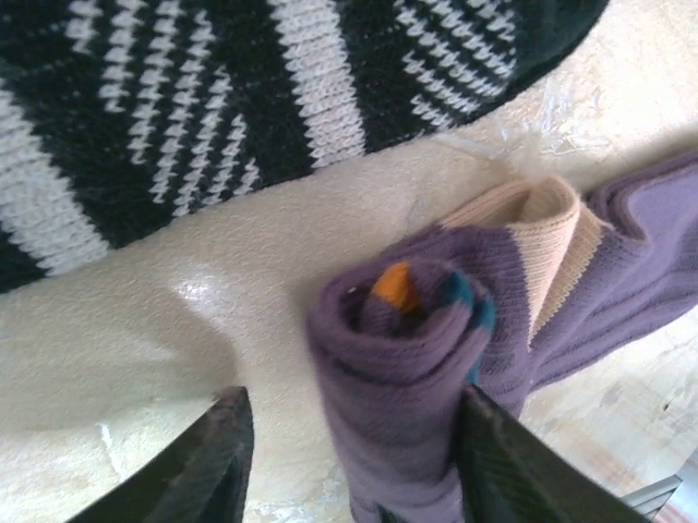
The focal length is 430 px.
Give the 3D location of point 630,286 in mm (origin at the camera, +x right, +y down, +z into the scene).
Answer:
(102, 10, 150)

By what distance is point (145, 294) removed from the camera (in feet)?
0.270

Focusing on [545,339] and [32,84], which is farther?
[545,339]

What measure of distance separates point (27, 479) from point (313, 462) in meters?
0.074

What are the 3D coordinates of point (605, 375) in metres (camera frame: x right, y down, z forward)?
(0.138, 0.062, 0.223)

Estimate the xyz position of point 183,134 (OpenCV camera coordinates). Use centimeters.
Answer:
(-2.4, -1.9, 6.4)

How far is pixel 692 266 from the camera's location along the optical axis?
0.163m

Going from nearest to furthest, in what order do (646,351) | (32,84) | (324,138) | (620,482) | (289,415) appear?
(32,84)
(324,138)
(289,415)
(646,351)
(620,482)

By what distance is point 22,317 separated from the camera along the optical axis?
2.89 inches

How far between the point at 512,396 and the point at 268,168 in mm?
97

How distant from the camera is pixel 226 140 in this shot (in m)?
0.067

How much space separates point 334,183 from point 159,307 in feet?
0.145

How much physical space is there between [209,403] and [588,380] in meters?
0.194

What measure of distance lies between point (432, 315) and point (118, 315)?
0.205 ft

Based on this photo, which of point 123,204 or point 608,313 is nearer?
point 123,204

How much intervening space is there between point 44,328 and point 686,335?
32.6 centimetres

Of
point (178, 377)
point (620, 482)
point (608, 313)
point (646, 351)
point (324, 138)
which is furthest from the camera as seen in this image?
point (620, 482)

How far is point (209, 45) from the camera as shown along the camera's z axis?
6.0cm

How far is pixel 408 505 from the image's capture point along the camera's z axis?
9.4cm

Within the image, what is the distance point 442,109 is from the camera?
0.257 ft

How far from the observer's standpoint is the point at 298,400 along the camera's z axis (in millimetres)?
117

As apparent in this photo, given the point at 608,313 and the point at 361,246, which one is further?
the point at 608,313

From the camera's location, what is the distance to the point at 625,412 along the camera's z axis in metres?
0.269
